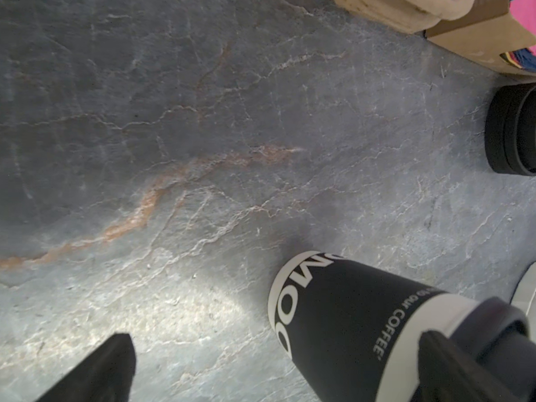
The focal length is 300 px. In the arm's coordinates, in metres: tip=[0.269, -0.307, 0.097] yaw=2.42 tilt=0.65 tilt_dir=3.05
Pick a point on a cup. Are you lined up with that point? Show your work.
Cup: pixel (341, 324)
Spot straight below the gripper: (186, 267)
Error right in the picture ≈ 0.051 m
Error up in the picture ≈ -0.015 m
Picture right, in the arm's axes = (cos(yaw), sin(yaw)) = (cos(2.42), sin(2.42)) = (-0.751, 0.661)
Picture up, in the arm's axes = (-sin(yaw), cos(yaw)) = (-0.661, -0.751)
Move = error right × picture right + error up × picture up = 0.051 × (-0.751, 0.661) + (-0.015) × (-0.661, -0.751) = (-0.028, 0.045) m
Goal = tip + move = (0.269, -0.307) + (-0.028, 0.045) = (0.241, -0.262) m
Distance to move = √((-0.028)² + 0.045²) = 0.053 m
Lined up (within 0.02 m)? 0.053 ≥ 0.02, so no
